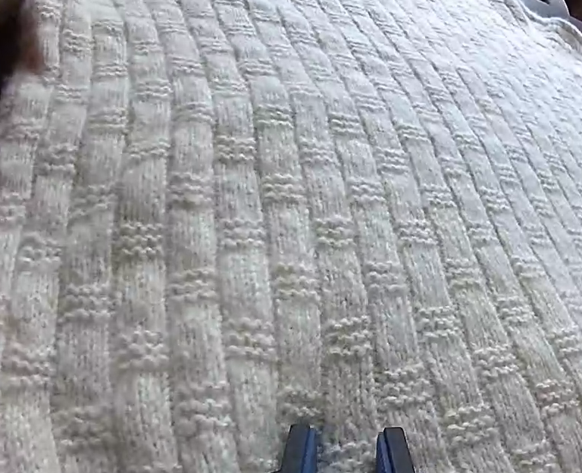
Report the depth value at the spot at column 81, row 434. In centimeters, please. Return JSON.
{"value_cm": 10.4}
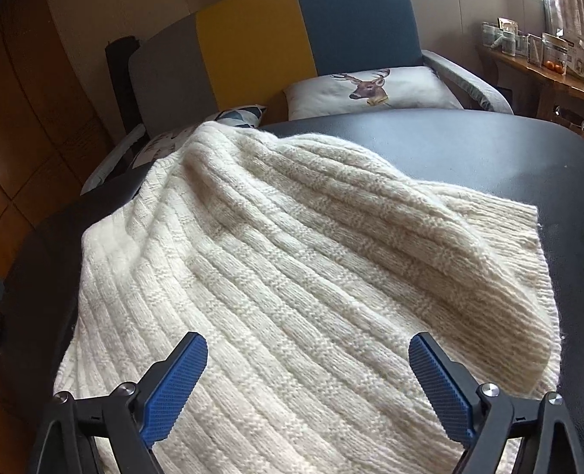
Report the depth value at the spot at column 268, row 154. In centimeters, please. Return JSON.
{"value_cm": 28.0}
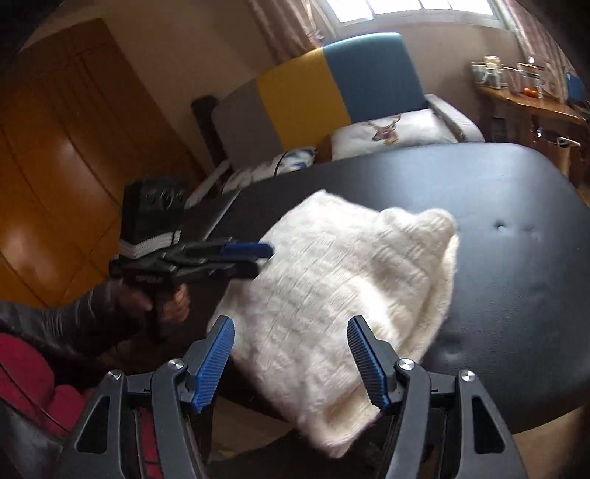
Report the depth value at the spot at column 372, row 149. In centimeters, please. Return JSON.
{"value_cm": 72.2}
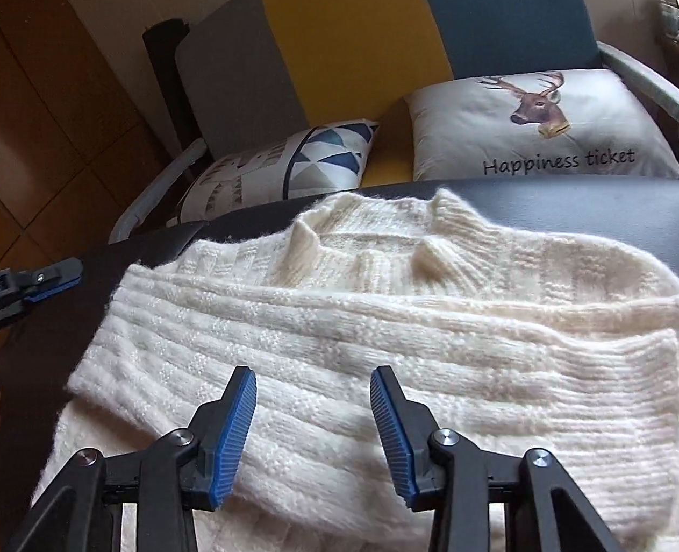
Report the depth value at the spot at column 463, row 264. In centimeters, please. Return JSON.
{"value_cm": 17.7}
